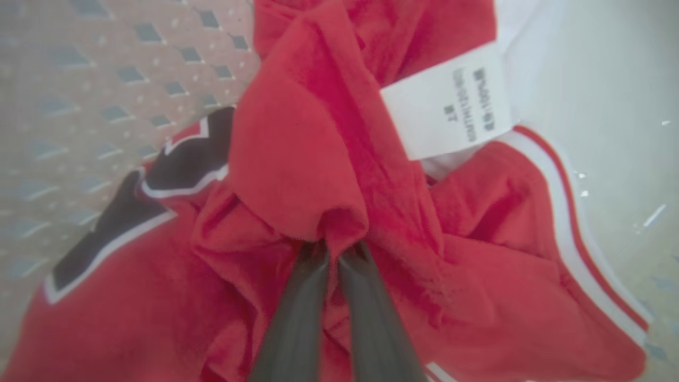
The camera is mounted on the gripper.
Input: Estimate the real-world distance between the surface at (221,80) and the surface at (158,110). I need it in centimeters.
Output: 3.2 centimeters.
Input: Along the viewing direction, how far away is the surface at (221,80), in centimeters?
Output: 12.1 centimeters.
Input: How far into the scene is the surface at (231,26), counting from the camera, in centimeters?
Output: 11.1 centimeters.
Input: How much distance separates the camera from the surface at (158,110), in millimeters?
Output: 104 millimeters.
